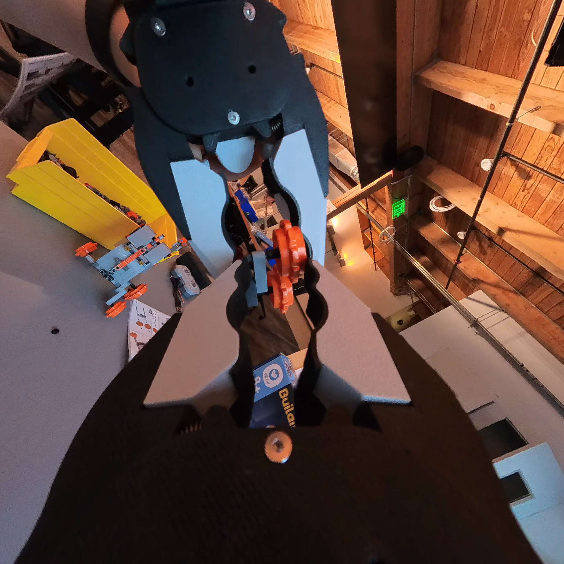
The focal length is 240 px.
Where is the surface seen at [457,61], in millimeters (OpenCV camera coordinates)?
(1805, -2265, 2434)

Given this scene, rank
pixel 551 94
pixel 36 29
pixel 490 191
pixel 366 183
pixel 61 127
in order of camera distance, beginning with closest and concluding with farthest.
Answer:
pixel 36 29 < pixel 61 127 < pixel 551 94 < pixel 490 191 < pixel 366 183

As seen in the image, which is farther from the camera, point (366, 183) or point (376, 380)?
point (366, 183)

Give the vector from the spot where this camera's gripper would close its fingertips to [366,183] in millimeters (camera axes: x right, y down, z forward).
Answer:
(1281, -1480, 3432)

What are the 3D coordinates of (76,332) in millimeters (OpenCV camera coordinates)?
(-326, 80, 375)

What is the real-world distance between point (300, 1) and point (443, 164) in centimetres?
409.5

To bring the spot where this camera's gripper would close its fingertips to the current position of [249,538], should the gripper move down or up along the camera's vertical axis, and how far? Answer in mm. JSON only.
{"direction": "down", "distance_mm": 55}

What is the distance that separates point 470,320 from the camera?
3.916 meters

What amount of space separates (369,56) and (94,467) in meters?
3.401

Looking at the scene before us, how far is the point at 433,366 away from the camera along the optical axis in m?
3.950

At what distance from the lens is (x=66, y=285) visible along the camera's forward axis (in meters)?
0.401

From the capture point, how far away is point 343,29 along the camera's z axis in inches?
84.93

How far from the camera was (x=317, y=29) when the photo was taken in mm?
4252

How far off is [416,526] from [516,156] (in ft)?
11.898

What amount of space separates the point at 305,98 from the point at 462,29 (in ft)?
11.596

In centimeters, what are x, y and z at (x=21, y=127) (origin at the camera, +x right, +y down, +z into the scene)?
(-143.9, -85.1, 130.4)

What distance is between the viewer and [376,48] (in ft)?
7.687

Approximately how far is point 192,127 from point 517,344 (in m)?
5.283

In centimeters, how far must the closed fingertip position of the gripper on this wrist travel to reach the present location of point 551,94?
312.2

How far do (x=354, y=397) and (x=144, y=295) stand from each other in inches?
23.80

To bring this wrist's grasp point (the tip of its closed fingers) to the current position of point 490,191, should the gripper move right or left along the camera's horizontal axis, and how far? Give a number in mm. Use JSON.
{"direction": "right", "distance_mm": 2583}

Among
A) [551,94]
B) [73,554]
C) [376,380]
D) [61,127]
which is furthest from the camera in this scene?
[551,94]

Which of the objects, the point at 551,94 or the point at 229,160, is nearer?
the point at 229,160

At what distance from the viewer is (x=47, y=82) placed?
110.6cm

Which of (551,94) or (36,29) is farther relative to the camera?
(551,94)

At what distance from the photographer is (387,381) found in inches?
2.65

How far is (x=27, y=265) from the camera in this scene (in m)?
0.364
